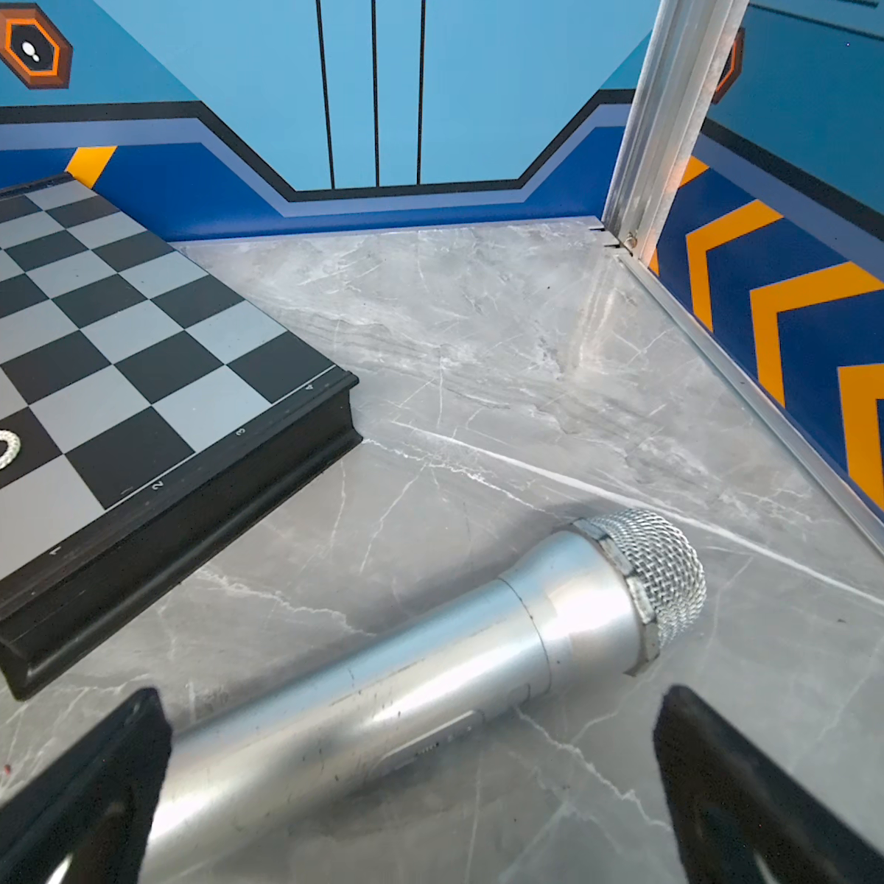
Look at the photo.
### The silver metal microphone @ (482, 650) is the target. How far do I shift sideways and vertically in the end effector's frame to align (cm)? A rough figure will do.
Shift 2 cm to the right and 3 cm down.

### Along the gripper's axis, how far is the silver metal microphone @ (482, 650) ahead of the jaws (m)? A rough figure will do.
Roughly 0.04 m ahead of the tips.

